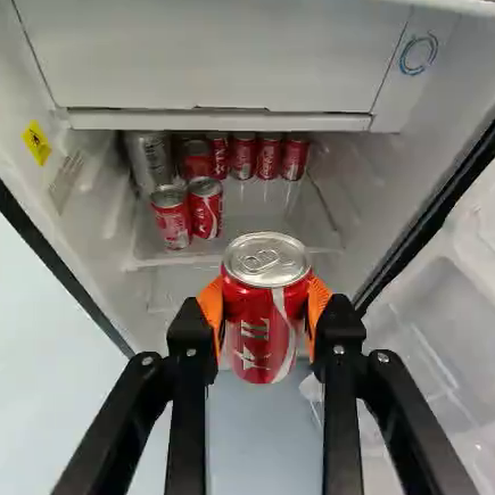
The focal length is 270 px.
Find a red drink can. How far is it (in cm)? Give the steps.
Position in the image: (266, 265)
Edges: (224, 307), (304, 307)
Span in the image = 304 - 224 = 80 px
Actual span ≈ 4.6 cm
Distance = focal length * actual span / span in the image = 270 * 4.6 / 80 = 15.5 cm
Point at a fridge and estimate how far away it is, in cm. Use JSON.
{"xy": [448, 83], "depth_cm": 27.6}
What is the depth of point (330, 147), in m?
0.547
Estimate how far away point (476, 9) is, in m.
0.181
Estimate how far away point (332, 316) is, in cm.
13.5
